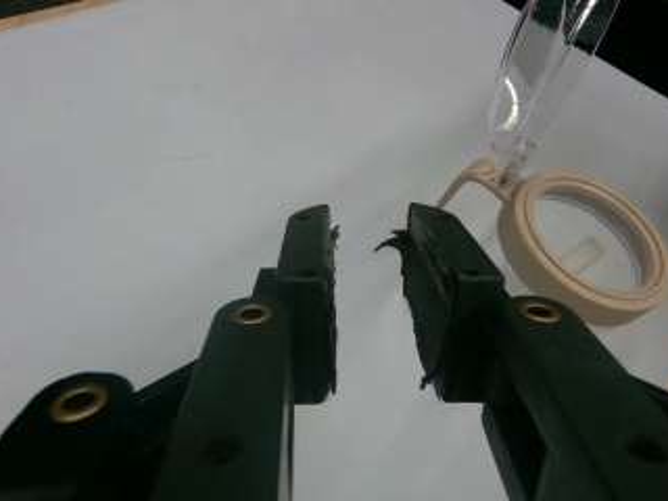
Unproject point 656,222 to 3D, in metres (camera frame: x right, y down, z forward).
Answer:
(0.275, -0.024, 0.382)

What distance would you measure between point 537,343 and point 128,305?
0.702 ft

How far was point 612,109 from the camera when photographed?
470 mm

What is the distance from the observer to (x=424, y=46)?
0.45 metres

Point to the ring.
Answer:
[589, 245]

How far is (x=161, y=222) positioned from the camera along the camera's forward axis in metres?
0.27

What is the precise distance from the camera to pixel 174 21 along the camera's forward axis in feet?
1.25

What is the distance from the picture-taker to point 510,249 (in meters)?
0.20

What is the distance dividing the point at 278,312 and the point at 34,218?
0.761ft

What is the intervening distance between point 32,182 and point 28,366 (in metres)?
0.11

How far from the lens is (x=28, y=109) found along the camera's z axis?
28.9 centimetres

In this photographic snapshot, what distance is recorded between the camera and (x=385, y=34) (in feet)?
1.48

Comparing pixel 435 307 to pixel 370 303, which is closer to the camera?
pixel 435 307

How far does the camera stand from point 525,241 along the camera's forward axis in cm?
19.6

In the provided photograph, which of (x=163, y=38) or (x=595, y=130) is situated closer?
(x=163, y=38)

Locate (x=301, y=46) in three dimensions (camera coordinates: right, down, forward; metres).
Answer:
(-0.029, -0.182, 0.402)

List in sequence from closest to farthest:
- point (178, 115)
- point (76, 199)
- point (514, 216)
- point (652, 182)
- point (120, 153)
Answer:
point (514, 216) < point (76, 199) < point (120, 153) < point (178, 115) < point (652, 182)

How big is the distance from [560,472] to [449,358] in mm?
29
